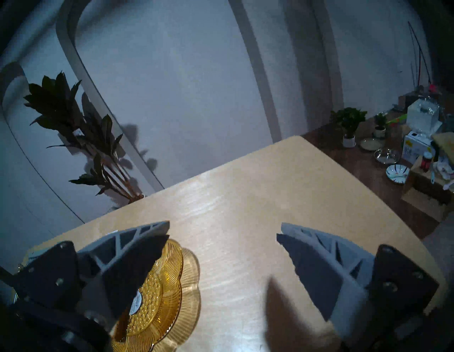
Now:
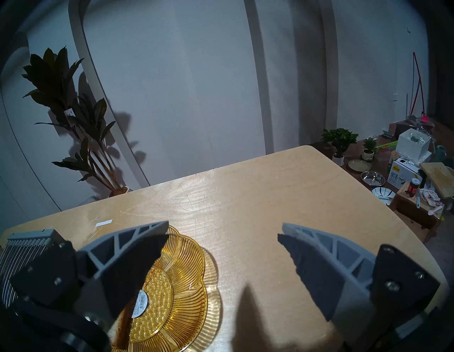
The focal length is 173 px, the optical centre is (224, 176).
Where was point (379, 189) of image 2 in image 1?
[394, 166]
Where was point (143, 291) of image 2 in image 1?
[138, 291]
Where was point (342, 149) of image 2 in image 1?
[351, 129]
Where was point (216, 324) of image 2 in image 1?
[194, 319]
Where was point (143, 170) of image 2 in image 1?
[157, 176]
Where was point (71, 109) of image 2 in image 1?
[79, 129]
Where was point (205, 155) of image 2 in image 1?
[213, 153]
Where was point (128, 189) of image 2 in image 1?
[145, 196]
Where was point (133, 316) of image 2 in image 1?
[130, 314]
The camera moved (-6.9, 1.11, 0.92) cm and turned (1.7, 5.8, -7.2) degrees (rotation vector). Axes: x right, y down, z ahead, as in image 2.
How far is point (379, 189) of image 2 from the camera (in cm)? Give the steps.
In image 1: (394, 166)
Lens distortion: too large to triangulate
Estimated depth: about 114.3 cm
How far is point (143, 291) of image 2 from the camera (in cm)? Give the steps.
In image 1: (138, 291)
Lens distortion: too large to triangulate
Estimated depth: about 21.4 cm
